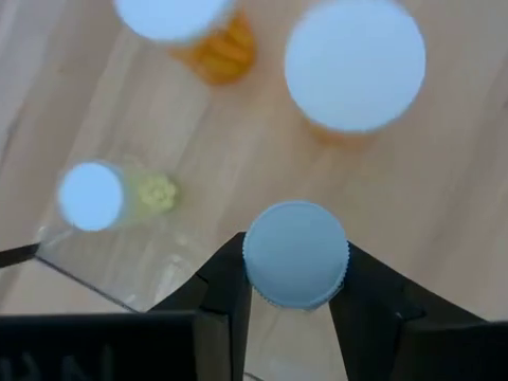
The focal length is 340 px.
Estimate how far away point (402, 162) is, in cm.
17.2
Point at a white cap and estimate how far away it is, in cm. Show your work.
Pixel: (355, 52)
Opposite edges: (285, 66), (424, 66)
Size in pixels = 424 - 285 = 139 px
Real size: about 4.4 cm
Depth = focal length * real size / size in pixels = 340 * 4.4 / 139 = 10.8 cm
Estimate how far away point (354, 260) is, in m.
0.084
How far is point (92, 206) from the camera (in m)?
0.129
